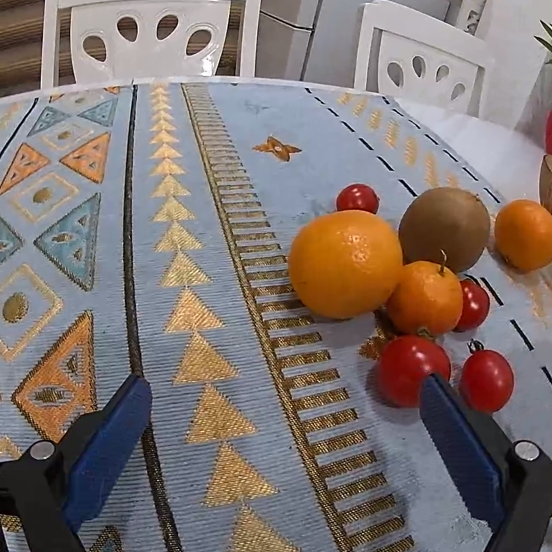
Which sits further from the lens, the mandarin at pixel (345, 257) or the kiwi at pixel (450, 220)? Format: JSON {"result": "kiwi"}
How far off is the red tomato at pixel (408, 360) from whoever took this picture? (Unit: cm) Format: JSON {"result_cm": 14}
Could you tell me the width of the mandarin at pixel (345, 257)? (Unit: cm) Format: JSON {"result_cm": 5}
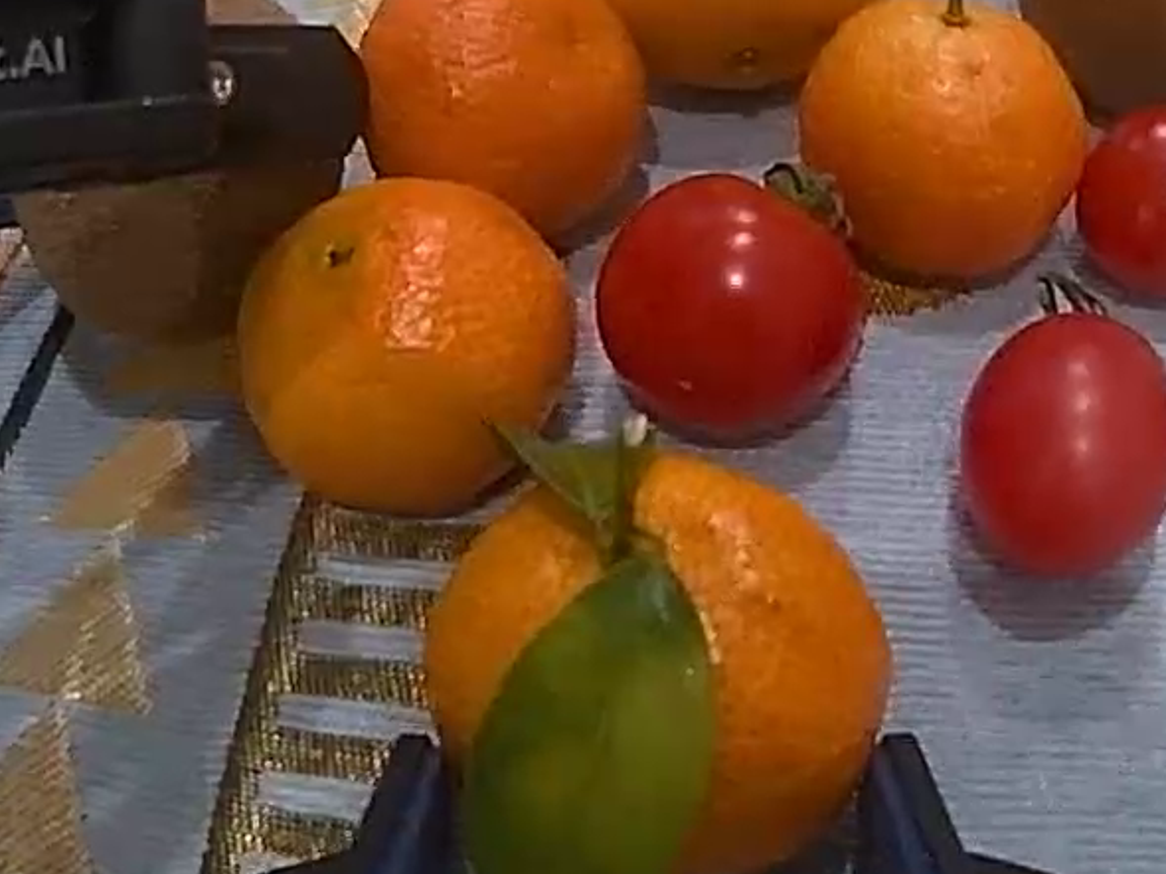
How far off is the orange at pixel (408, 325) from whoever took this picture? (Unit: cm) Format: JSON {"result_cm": 14}
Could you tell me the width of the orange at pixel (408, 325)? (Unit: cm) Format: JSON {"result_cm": 4}
